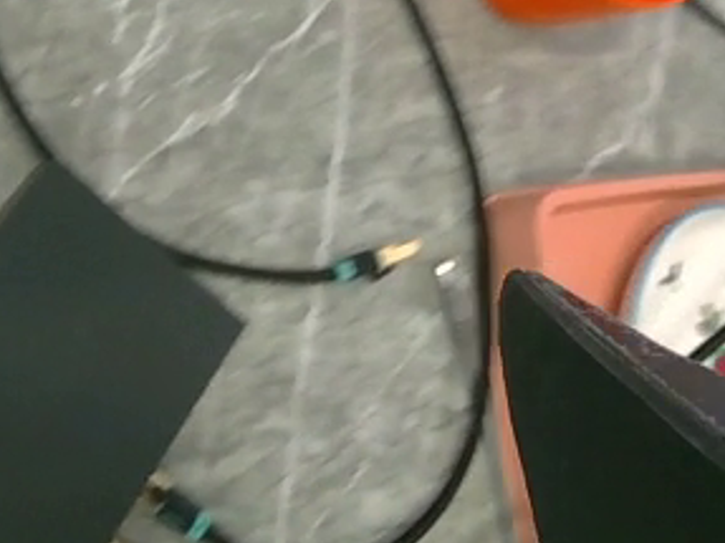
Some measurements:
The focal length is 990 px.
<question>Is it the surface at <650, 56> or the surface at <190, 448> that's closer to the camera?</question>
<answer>the surface at <190, 448></answer>
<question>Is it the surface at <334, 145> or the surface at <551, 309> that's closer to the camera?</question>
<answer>the surface at <551, 309></answer>
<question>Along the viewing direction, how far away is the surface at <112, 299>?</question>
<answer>approx. 35.5 centimeters</answer>
